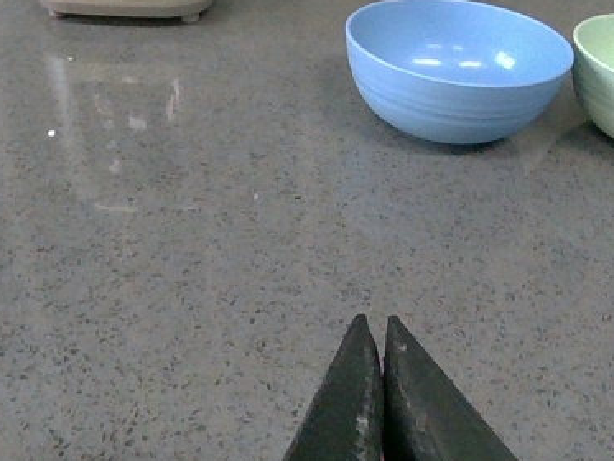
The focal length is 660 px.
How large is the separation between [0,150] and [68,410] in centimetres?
19.2

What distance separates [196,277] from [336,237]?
0.071 meters

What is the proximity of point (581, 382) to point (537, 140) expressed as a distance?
19.3 cm

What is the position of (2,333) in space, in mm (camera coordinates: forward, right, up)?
(260, -120, -41)

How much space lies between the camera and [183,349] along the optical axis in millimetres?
259

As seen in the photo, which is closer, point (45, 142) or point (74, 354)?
point (74, 354)

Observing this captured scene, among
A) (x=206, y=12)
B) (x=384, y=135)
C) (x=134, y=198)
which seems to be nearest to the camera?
(x=134, y=198)

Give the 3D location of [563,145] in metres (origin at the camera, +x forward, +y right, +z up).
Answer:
(0.406, 0.160, 0.053)

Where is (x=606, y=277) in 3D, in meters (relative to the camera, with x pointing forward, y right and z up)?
(0.309, 0.141, -0.022)

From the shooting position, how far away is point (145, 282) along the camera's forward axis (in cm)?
28.8

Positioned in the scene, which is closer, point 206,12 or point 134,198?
point 134,198

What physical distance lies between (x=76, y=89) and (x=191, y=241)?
0.182 meters

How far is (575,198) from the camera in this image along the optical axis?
361 millimetres

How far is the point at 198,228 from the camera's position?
0.320 metres

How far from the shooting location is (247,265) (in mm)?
300

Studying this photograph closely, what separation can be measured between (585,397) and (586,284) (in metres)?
0.070

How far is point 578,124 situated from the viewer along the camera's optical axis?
0.430m

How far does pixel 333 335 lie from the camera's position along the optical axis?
10.62 inches

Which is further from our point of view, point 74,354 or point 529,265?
point 529,265

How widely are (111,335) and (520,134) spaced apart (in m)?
0.281

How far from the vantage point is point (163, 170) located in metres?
0.360

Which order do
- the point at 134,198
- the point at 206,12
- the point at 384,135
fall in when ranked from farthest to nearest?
the point at 206,12
the point at 384,135
the point at 134,198

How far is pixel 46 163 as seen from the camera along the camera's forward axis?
35.8cm
